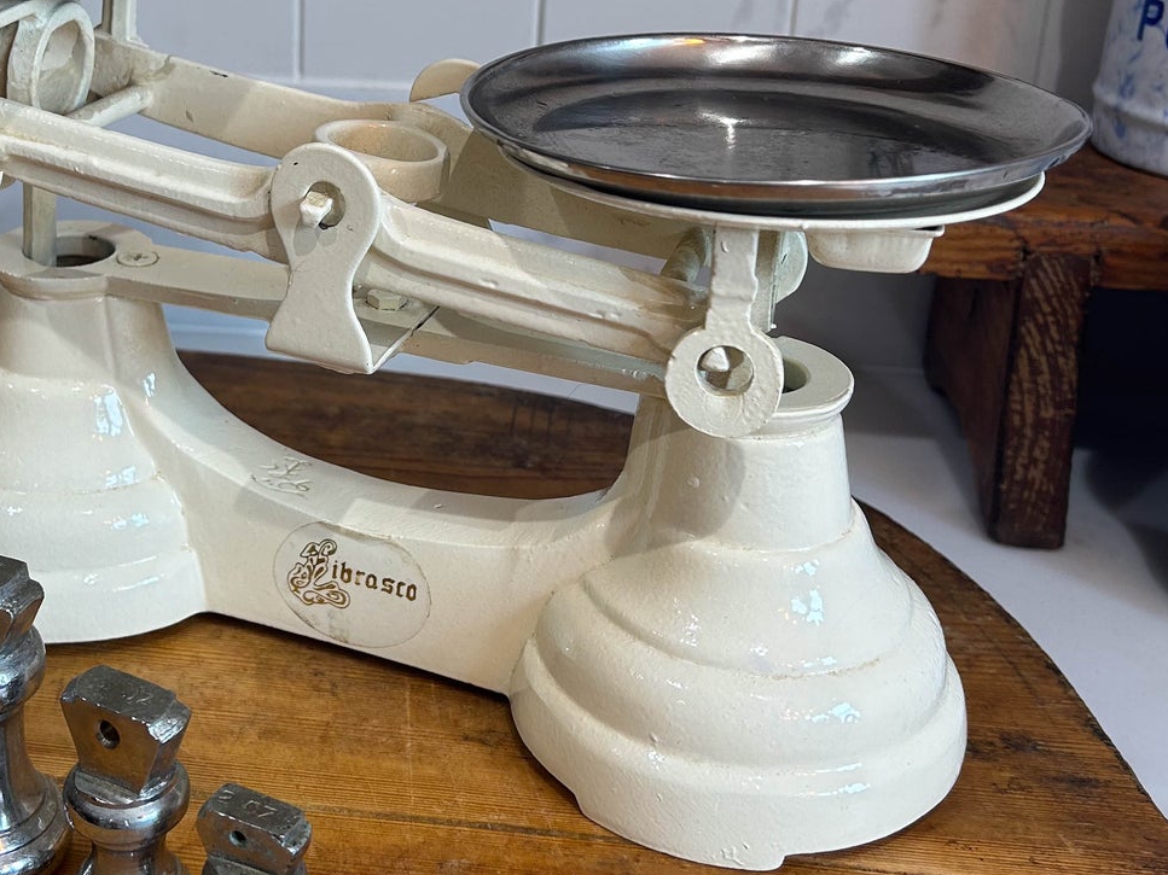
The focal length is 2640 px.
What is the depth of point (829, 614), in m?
0.659
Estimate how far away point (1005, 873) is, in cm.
65.8
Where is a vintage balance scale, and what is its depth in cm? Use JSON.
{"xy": [377, 238], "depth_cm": 65.8}
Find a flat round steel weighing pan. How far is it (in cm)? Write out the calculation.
Location: (774, 122)
Endpoints: (464, 104), (1080, 146)
Span in pixels = √((1080 - 464)² + (146 - 104)²) = 617 px
True span ≈ 15.7 cm
Depth = focal length · true span / span in pixels = 2640 · 15.7 / 617 = 67.2 cm
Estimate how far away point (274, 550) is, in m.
0.735
